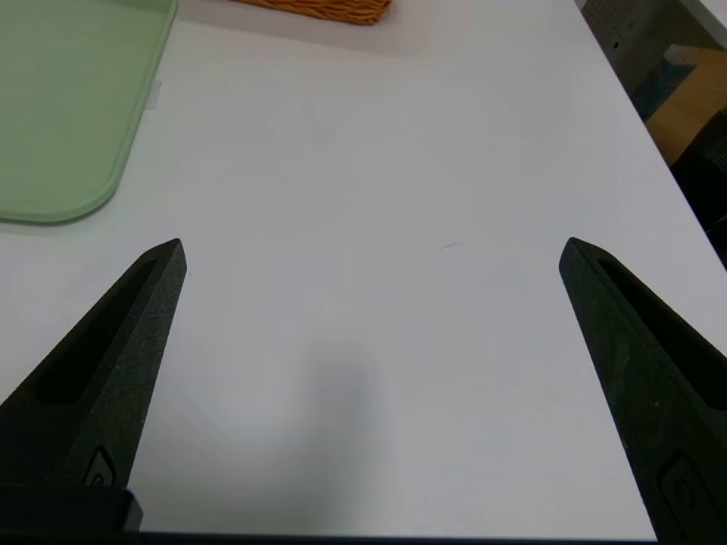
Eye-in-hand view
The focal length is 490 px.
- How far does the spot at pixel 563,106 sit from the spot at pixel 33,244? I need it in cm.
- 40.4 cm
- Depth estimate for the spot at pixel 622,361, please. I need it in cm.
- 9.5 cm
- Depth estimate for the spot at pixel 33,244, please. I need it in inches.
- 9.4 in
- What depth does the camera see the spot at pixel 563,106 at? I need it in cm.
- 42.5 cm
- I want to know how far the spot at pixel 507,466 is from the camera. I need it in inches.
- 9.2 in
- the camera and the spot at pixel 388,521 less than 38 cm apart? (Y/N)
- Y
